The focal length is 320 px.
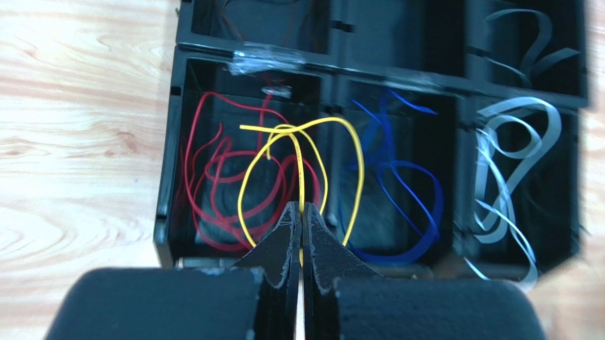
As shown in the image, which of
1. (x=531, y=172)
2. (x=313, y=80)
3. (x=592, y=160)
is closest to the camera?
(x=313, y=80)

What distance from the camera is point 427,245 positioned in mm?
292

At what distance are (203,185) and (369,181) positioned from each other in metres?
0.17

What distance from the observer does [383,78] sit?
0.25 m

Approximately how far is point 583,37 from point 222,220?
37.8 cm

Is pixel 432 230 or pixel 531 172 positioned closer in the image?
pixel 432 230

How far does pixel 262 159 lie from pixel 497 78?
0.927 ft

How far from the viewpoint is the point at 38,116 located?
27.8 cm

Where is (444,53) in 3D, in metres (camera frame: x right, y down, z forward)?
(0.136, -0.111, 0.303)

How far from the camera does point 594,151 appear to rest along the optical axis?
0.39 m

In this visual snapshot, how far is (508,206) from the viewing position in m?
0.34

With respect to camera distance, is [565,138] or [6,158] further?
[565,138]

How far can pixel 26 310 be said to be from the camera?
0.881 ft

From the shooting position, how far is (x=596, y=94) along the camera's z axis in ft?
1.29

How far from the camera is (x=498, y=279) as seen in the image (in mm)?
301

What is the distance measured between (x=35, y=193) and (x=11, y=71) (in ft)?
0.36

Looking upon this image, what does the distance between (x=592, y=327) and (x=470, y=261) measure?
0.845 ft

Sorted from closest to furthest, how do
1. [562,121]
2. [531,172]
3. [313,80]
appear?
[313,80]
[562,121]
[531,172]

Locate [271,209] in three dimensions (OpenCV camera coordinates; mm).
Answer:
(-30, 38, 305)

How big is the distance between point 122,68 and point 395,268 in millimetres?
310

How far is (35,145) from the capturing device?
277 millimetres

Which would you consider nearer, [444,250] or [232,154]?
[444,250]

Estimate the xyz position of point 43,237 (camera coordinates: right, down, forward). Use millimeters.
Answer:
(-224, 58, 274)
